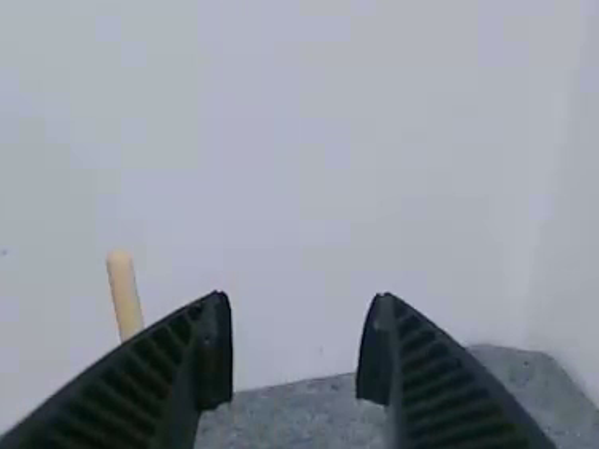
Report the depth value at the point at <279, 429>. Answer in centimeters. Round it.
It's roughly 49 centimeters from the lens.

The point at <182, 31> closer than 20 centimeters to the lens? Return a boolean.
False

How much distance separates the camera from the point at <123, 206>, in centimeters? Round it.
I'd estimate 45 centimeters.

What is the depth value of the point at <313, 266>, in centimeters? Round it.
53 centimeters, roughly.

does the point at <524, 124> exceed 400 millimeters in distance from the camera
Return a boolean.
True

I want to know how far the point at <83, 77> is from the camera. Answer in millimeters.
Approximately 409 millimeters.

